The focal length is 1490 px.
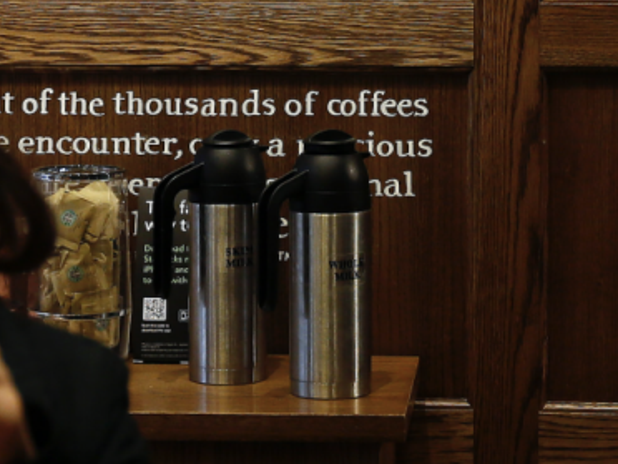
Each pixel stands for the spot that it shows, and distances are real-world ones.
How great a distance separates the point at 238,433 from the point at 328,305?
26 centimetres

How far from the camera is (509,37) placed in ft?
8.45

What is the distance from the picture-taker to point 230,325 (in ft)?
7.79

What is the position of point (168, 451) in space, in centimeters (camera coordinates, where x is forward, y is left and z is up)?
(223, 21, -33)

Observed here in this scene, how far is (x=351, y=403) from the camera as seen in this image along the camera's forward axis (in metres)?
2.28

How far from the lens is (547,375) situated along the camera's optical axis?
104 inches

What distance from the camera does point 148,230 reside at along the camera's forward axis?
2.59 meters

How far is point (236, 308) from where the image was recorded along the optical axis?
2376mm

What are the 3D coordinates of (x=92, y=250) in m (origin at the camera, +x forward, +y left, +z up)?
(2.37, 0.35, -0.03)

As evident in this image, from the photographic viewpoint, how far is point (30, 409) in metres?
0.93

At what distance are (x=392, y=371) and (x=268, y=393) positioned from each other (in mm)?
254

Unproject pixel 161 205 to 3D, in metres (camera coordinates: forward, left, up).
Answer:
(2.36, 0.23, 0.04)

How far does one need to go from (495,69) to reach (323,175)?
447 mm

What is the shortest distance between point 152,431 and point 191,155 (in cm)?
61

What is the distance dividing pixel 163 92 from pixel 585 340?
846 millimetres

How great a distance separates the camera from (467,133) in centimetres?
261

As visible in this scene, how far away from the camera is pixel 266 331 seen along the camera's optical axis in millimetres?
2545

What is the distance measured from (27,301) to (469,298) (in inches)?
30.0
